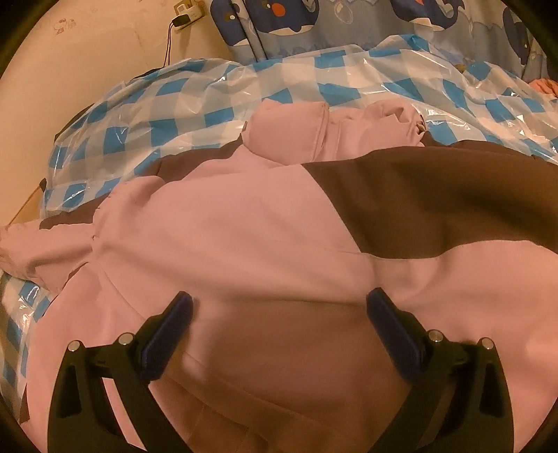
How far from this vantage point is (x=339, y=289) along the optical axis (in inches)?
4.69

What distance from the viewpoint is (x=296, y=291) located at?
0.121m

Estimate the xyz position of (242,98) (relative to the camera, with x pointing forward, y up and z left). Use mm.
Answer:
(359, 261, 70)

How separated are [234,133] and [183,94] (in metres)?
0.167

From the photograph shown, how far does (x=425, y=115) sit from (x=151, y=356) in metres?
0.379

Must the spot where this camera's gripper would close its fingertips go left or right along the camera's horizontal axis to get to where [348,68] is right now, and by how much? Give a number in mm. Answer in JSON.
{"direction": "right", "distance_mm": 128}

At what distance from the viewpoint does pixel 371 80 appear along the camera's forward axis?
0.274 metres

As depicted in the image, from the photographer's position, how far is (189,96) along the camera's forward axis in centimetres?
35.0

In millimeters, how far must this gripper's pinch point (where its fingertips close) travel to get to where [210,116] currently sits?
375

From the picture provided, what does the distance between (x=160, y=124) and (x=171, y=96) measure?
0.070m

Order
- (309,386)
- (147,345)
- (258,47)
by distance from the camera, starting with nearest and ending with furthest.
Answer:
(147,345)
(309,386)
(258,47)

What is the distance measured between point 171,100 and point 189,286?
0.417 meters

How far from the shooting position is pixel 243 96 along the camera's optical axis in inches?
14.07

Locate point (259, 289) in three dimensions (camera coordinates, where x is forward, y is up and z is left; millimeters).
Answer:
(122, -34, 11)

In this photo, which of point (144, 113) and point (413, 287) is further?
point (144, 113)

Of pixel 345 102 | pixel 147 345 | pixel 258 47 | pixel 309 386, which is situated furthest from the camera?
pixel 258 47

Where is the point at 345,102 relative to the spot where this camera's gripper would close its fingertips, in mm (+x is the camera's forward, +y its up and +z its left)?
(160, 245, -107)

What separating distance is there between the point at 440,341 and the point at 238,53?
75.2cm

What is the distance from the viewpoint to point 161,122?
35.3cm

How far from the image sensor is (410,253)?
12.0 centimetres

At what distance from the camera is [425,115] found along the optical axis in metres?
0.224

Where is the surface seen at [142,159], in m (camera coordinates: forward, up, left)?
(0.370, 0.154, 0.289)

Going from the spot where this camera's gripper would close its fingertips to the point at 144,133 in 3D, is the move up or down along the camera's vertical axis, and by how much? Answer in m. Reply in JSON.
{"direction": "up", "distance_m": 0.242}

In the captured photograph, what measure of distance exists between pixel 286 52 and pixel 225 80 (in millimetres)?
301

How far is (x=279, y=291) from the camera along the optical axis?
12.1cm

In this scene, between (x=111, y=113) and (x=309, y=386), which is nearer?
(x=309, y=386)

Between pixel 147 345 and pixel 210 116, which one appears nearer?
pixel 147 345
